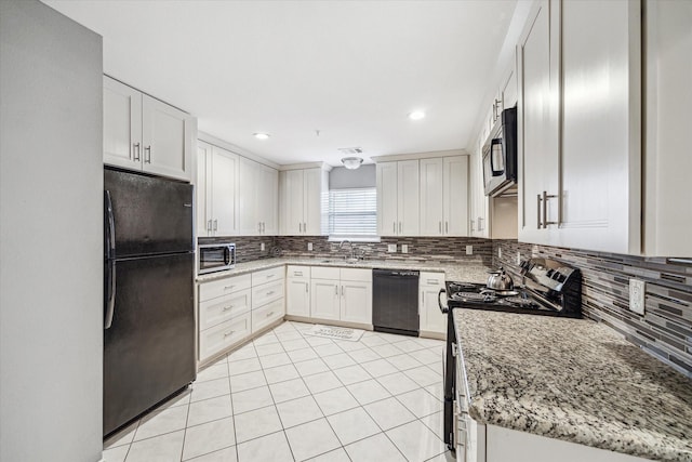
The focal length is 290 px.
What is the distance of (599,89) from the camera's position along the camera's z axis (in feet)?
2.25

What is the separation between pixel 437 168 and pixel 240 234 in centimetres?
268

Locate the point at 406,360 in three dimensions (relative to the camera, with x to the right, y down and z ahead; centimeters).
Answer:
(60, 129, 291)

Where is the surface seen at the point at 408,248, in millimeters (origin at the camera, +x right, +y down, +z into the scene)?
(896, 249, 4211)

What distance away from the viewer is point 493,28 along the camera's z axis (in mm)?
1494

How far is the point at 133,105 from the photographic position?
211 centimetres

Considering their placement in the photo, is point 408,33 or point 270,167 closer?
point 408,33

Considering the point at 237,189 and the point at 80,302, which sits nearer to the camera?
the point at 80,302

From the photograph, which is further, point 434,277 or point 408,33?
point 434,277

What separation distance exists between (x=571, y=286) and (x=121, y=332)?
2585 mm

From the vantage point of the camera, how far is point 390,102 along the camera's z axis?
2367mm

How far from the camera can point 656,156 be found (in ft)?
1.78

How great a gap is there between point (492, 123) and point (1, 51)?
2.76 metres

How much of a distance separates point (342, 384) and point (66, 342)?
185cm

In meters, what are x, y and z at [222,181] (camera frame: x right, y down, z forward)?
(-1.43, -0.58, 3.38)

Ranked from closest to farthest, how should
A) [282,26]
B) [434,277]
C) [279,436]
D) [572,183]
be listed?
[572,183] → [282,26] → [279,436] → [434,277]

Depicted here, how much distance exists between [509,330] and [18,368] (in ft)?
6.95

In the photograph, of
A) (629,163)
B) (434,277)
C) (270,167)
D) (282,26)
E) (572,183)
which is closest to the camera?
(629,163)

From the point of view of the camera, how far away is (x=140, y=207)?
1962mm

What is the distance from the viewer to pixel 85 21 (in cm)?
146

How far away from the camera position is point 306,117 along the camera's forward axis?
2.66 m

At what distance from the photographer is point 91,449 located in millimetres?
1578

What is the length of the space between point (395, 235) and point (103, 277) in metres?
3.15
